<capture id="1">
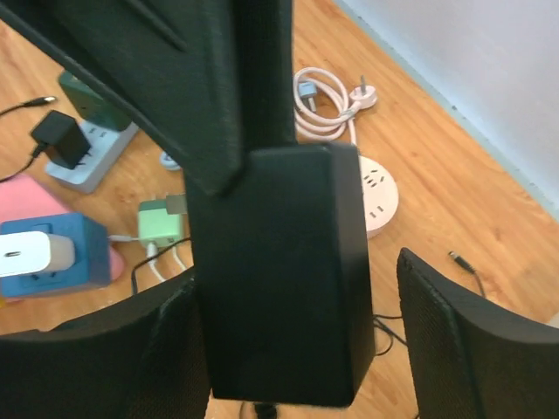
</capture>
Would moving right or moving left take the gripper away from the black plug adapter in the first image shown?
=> right
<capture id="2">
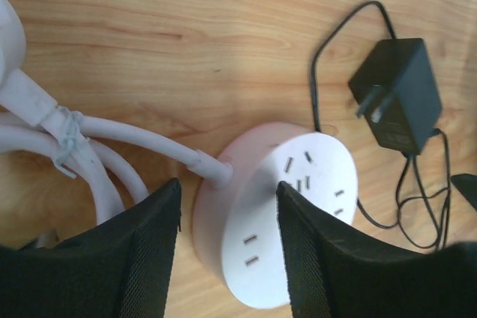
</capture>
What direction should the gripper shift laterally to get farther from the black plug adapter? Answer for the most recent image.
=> left
